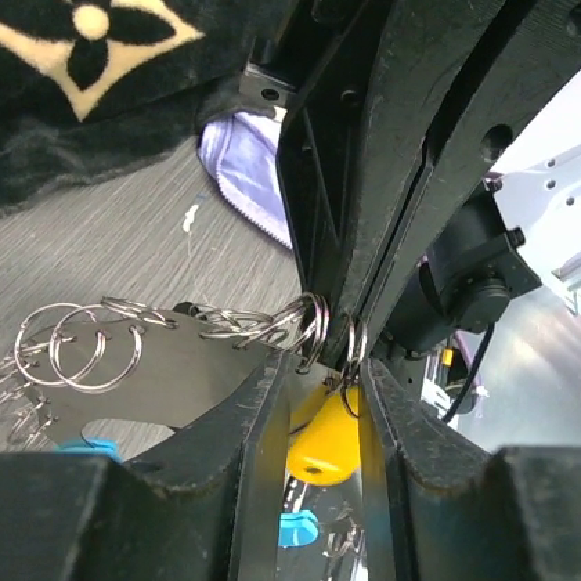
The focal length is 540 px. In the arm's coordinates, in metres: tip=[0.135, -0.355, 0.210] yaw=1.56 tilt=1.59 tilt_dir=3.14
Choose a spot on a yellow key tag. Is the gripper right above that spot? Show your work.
Yellow key tag: at (324, 454)
Going straight down, the gripper lands at: (117, 544)
Gap right in the picture ~ 0.016 m
Gap up in the picture ~ -0.012 m (measured in the arm's xy plane; from this camera angle, the point appears above the landing spot)
Picture right, in the arm's axes = (cos(yaw), sin(yaw)) = (cos(1.56), sin(1.56)) = (0.011, 1.000)
Picture up, in the arm's axes = (-sin(yaw), cos(yaw)) = (-1.000, 0.011)
Move = gap right * picture right + gap up * picture up = 0.016 * (0.011, 1.000) + (-0.012) * (-1.000, 0.011) = (0.012, 0.016) m
Target = tip + move = (0.135, -0.355) + (0.012, 0.016) = (0.147, -0.339) m
Distance to move = sqrt(0.012**2 + 0.016**2) = 0.02000 m
Lined up (within 0.02 m)? 0.02000 >= 0.02, so no
